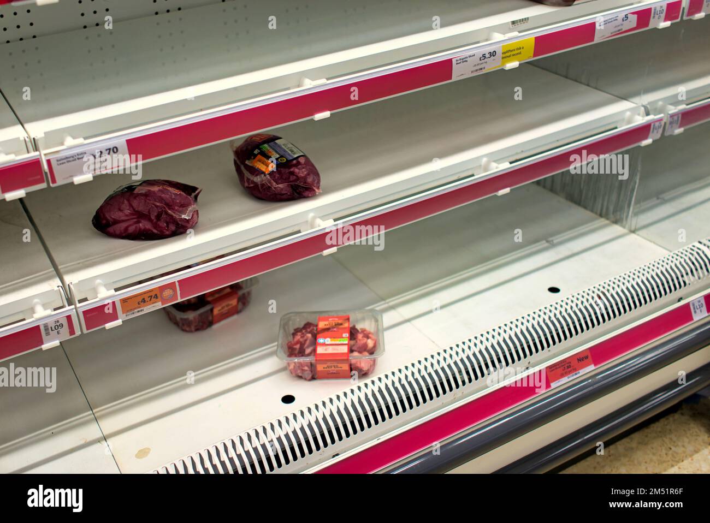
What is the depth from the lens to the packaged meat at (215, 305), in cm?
243.0
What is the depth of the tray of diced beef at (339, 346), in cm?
227.9
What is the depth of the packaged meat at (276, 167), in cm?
205.3
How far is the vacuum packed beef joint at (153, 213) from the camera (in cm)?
190.3
